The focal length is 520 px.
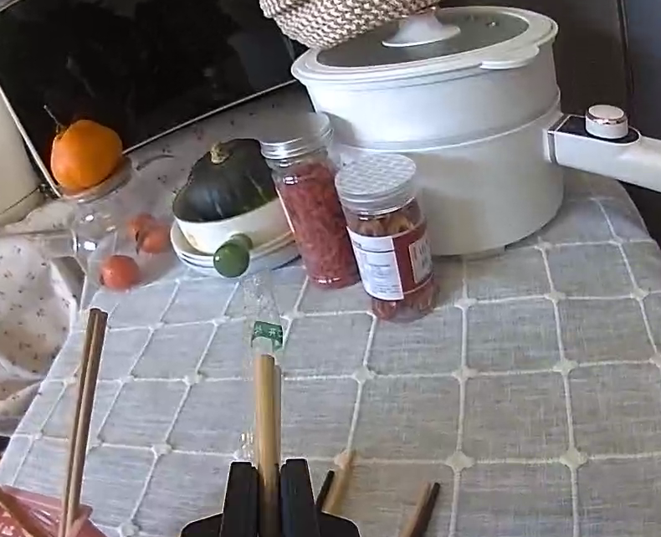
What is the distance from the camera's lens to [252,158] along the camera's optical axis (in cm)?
48.9

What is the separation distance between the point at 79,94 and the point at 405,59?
385mm

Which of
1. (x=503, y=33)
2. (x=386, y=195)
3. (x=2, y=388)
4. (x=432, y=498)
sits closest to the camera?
(x=432, y=498)

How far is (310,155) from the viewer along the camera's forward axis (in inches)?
15.31

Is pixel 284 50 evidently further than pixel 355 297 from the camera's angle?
Yes

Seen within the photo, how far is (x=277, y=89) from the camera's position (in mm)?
620

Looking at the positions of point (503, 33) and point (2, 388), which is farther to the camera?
point (2, 388)

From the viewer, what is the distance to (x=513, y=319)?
0.370m

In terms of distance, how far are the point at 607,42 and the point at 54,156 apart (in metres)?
0.592

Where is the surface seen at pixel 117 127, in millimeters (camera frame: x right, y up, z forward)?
(-250, 178, 570)

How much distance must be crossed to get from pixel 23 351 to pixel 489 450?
658mm

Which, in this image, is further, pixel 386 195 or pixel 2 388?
pixel 2 388

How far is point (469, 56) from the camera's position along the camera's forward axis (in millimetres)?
328

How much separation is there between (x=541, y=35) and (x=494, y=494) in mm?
322

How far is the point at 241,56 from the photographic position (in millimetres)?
583

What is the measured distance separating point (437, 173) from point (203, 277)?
0.889 feet

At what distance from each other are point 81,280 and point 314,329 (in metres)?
0.384

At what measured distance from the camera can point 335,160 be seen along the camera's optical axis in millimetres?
397

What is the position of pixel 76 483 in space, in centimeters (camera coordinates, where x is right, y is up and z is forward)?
(-11.3, -9.4, 19.6)

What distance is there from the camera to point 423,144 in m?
0.372

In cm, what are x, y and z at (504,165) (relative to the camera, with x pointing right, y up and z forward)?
(13.4, 8.2, 37.9)

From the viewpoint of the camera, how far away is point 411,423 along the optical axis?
322 millimetres

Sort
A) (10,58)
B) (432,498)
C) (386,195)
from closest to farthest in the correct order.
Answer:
(432,498), (386,195), (10,58)
